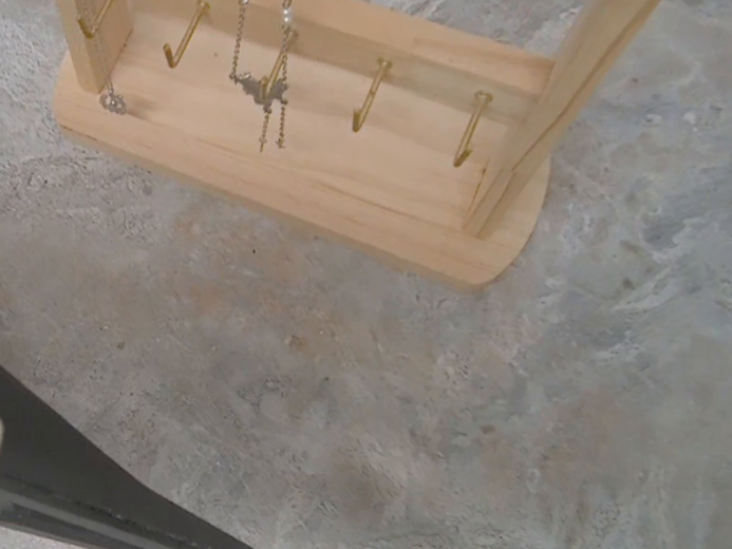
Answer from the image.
(1) Given 19 centimeters, is the point at [461, 397] nearer the camera than that? Yes or no?
Solution: no
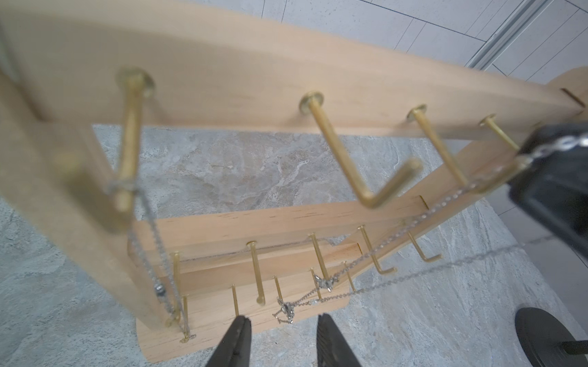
(2) Given 50 centimeters, is the point at [25, 325] nearer the camera than that? Yes or no?
Solution: yes
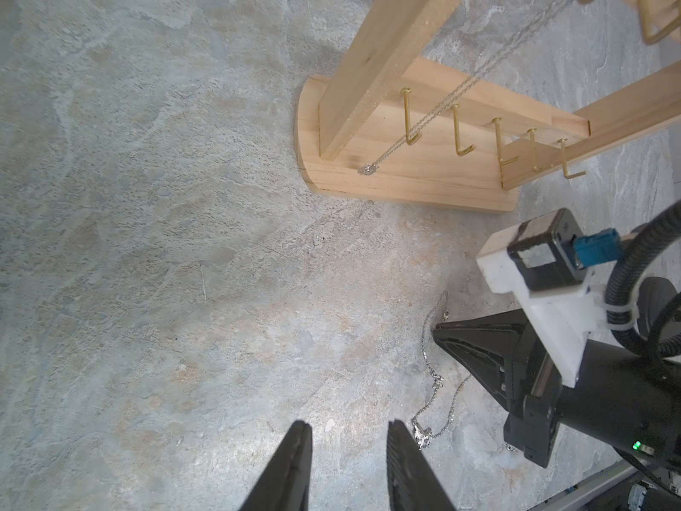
(3) Given 10 centimeters, is the point at [150, 214] nearer the camera than that? Yes or no?
Solution: no
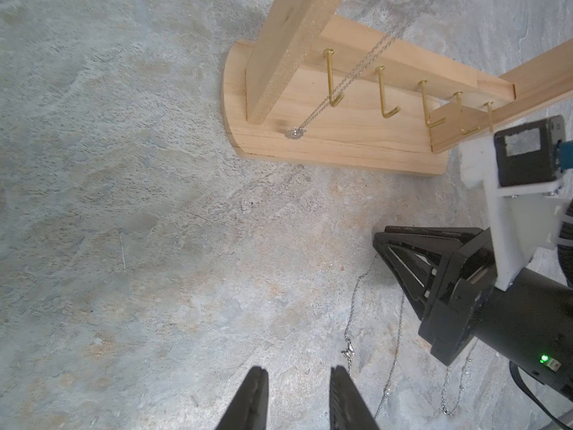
(4) Given 7.4 centimeters, is the point at [121, 239] nearer the camera than that? Yes or no?
Solution: no
